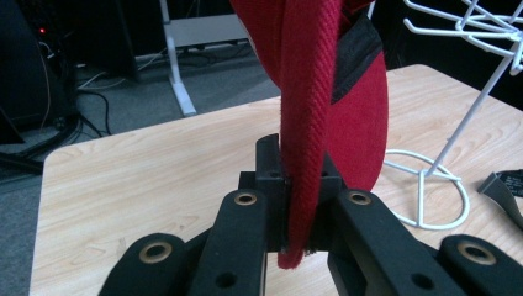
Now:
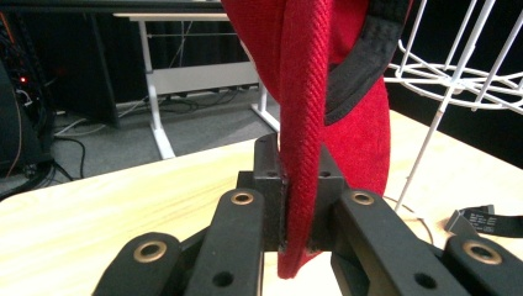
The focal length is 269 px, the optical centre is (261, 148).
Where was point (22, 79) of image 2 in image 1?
[41, 30]
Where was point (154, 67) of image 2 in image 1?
[172, 17]
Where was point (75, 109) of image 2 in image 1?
[95, 61]
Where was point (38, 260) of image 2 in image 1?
[92, 207]
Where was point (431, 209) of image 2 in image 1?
[465, 170]
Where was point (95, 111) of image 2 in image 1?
[115, 64]
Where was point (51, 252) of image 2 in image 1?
[101, 200]
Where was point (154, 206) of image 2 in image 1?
[190, 161]
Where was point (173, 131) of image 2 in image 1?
[192, 85]
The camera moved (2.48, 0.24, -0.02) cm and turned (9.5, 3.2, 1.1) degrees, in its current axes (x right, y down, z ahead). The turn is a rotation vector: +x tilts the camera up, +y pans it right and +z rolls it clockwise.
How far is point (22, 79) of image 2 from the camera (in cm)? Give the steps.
Match in image 1: (41, 30)
Lens distortion: small
Corrected for the turn = (41, 30) rotated by (-9.5, -3.2, -1.1) degrees = (26, 80)
Disparity in x = 26 - 22 = 4 px, too small to triangulate
Depth ≈ 142.7 cm
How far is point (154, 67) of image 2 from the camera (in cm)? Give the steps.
Match in image 1: (172, 17)
Lens distortion: small
Corrected for the turn = (172, 17) rotated by (-9.5, -3.2, -1.1) degrees = (159, 68)
Disparity in x = 159 - 154 = 5 px, too small to triangulate
Depth ≈ 171.2 cm
